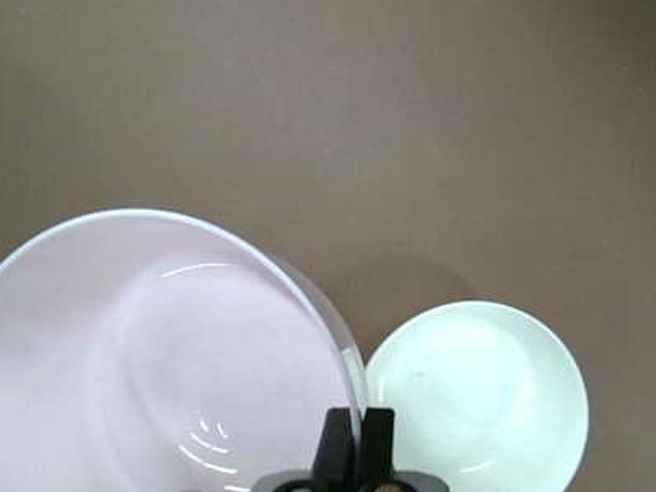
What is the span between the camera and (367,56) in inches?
13.70

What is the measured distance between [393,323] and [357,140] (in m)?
0.104

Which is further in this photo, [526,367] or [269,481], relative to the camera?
[526,367]

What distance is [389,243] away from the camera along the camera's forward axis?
353 mm

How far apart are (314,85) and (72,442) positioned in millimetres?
222

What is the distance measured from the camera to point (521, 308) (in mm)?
355

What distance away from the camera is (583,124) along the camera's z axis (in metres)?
0.350

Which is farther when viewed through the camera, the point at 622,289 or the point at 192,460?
the point at 622,289

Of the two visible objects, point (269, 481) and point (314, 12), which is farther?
point (314, 12)

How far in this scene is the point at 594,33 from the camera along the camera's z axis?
348mm

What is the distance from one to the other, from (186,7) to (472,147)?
0.176 m

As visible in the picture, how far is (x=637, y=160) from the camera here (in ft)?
1.153

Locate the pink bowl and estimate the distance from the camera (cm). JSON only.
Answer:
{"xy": [140, 388], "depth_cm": 20.8}

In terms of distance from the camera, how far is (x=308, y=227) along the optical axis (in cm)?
35.2

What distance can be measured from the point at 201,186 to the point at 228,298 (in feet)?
0.529

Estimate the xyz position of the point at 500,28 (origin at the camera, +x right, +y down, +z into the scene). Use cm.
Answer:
(9.9, -12.5, 34.7)

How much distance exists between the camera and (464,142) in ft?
1.149

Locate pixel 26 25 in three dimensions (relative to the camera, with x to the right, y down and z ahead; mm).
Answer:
(-159, -118, 346)
